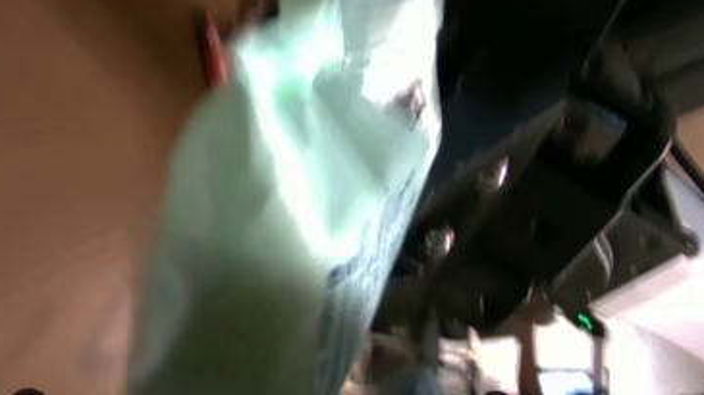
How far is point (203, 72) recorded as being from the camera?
1.739 ft

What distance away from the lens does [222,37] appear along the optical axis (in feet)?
1.883

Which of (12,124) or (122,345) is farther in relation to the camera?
(122,345)

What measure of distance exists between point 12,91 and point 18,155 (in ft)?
0.111

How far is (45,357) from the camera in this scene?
1.049 ft

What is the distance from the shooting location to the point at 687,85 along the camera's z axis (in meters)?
0.221

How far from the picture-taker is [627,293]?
28.6 cm

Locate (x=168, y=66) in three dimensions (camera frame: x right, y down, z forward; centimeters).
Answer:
(-14.2, -10.2, 47.1)

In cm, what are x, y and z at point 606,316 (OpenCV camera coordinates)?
(11.0, 5.3, 29.5)

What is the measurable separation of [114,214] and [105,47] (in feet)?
0.363

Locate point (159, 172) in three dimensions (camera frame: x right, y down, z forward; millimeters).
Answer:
(-143, -18, 447)

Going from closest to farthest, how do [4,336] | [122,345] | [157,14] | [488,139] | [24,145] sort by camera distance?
[488,139] → [4,336] → [24,145] → [122,345] → [157,14]

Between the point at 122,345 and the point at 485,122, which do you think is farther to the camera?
the point at 122,345

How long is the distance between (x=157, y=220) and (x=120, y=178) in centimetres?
5.0

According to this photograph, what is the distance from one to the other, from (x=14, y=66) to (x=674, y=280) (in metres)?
0.330

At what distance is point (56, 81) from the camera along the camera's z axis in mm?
343

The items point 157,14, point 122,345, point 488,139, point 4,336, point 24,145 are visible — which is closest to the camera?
point 488,139

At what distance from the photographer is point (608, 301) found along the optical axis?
0.293 m

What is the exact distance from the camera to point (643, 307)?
292 mm

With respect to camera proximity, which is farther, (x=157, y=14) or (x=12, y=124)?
(x=157, y=14)

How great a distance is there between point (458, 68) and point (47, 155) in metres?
0.269

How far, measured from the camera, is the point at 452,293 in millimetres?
164

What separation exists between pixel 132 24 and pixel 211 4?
139mm
